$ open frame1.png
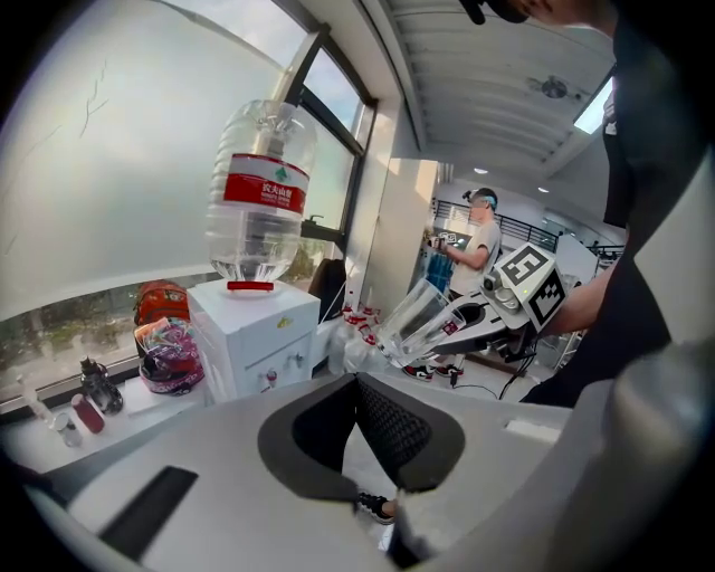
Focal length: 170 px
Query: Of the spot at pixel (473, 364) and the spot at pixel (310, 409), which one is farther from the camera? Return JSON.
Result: {"result": "spot at pixel (473, 364)"}
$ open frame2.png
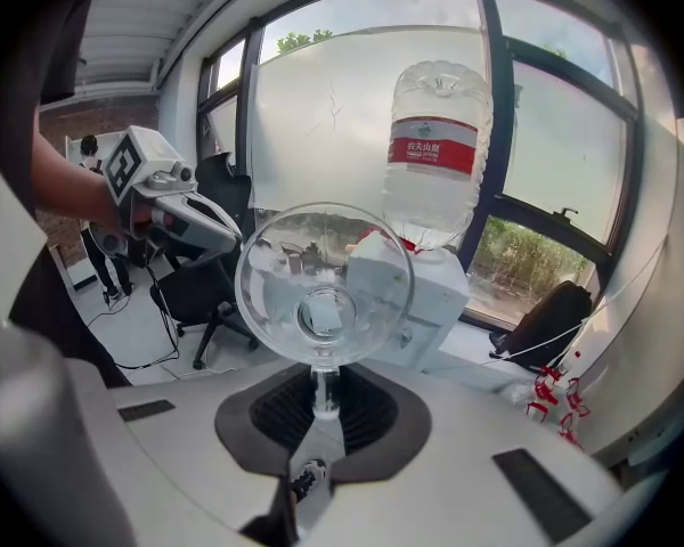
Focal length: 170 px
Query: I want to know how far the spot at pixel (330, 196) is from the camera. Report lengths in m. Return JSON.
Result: {"result_m": 1.10}
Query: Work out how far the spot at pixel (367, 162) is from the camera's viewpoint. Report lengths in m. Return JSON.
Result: {"result_m": 0.90}
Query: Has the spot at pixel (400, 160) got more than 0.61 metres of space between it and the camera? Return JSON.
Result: {"result": false}
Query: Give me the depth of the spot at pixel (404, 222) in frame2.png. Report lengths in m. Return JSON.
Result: {"result_m": 0.39}
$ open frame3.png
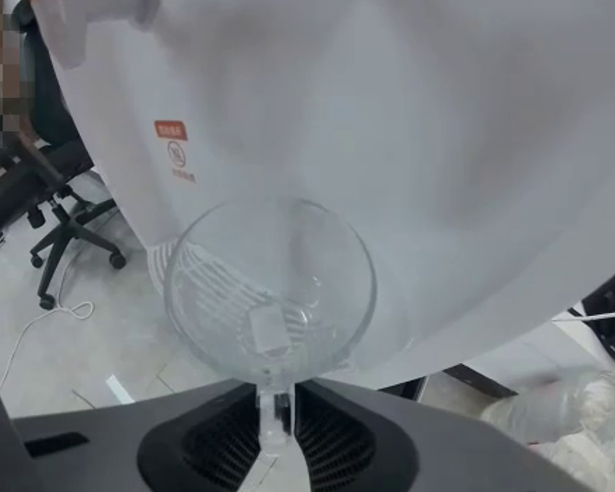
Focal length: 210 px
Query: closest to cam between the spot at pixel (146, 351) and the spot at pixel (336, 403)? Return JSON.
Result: {"result": "spot at pixel (336, 403)"}
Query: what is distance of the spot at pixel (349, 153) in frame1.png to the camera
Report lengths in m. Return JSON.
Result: {"result_m": 1.28}
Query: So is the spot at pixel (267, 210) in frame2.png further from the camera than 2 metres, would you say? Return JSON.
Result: {"result": false}
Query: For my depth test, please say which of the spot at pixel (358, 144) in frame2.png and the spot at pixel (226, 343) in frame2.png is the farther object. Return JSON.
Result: {"result": "spot at pixel (226, 343) in frame2.png"}
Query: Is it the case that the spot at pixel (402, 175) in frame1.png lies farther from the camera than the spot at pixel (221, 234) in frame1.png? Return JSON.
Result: {"result": true}
